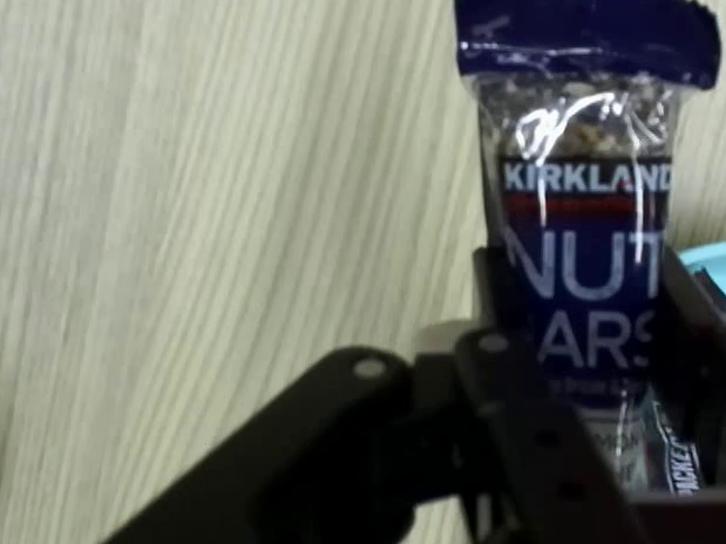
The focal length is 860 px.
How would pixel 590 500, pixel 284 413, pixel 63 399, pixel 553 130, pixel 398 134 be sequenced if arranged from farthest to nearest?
pixel 63 399, pixel 398 134, pixel 553 130, pixel 284 413, pixel 590 500

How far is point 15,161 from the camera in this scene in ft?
0.887

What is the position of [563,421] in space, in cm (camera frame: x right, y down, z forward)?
(2.4, 1.7, 10.0)

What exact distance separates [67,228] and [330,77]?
9.5 centimetres

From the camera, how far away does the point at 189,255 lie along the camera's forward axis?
27.3cm

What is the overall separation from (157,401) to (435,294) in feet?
0.313

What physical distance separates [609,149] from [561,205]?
0.040ft

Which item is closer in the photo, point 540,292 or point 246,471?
point 246,471

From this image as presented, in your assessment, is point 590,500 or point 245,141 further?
point 245,141

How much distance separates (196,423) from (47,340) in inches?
2.12

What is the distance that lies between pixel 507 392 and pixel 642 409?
2.10 inches

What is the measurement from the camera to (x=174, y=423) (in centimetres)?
28.4

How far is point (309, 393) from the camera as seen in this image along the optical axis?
11.7cm

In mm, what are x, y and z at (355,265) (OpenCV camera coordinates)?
(-2, -2, 271)

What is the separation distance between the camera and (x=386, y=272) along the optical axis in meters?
0.271

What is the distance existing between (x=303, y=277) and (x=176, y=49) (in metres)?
0.080

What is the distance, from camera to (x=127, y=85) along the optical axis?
0.867 ft

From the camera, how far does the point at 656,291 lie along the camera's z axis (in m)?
0.146

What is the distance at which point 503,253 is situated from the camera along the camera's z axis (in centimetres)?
15.3

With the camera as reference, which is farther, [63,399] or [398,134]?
[63,399]

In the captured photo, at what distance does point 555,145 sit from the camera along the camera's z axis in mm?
140

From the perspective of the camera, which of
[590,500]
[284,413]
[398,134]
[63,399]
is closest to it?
[590,500]

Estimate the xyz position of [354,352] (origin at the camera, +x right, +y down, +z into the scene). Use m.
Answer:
(-0.001, 0.012, 0.128)
